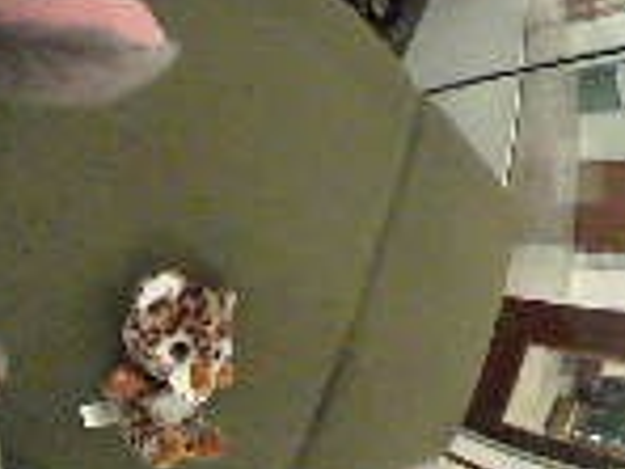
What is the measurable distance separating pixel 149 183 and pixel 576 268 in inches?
75.22

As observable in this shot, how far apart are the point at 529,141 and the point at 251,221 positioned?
2.260m

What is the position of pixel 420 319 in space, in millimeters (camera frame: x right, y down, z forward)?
(196, 160, 568)

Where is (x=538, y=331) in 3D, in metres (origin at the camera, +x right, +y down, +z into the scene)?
(1.155, 0.551, 1.413)

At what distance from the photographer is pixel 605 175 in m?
1.380

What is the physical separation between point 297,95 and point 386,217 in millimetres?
232

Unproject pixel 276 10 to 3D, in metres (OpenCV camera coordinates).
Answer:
(-0.049, -0.281, 0.340)

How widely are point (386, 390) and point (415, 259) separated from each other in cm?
23.6

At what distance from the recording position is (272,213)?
369mm

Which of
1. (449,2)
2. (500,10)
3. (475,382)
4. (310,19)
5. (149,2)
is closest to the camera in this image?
(149,2)

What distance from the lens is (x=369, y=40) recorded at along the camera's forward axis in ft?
1.442

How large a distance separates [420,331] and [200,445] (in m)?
0.435

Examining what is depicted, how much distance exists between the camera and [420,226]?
21.36 inches

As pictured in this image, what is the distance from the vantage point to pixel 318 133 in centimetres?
39.7

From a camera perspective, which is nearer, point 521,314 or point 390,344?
point 390,344

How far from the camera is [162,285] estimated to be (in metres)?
0.246

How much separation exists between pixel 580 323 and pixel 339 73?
168.0cm

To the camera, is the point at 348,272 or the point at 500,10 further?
the point at 500,10

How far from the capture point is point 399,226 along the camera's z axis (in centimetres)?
50.8

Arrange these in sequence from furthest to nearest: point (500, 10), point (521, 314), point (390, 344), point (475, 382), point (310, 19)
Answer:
1. point (500, 10)
2. point (521, 314)
3. point (475, 382)
4. point (390, 344)
5. point (310, 19)

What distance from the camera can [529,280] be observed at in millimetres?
1556

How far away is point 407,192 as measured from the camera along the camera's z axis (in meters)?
0.515
